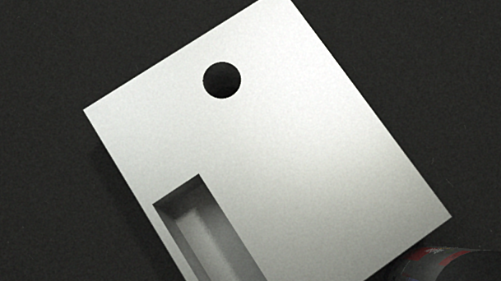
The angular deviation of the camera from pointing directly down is 10°.
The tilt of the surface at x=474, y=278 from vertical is 25°.
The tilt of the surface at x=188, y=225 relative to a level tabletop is 0°.
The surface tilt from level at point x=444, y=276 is 90°.
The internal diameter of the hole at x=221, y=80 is 0.026 m.
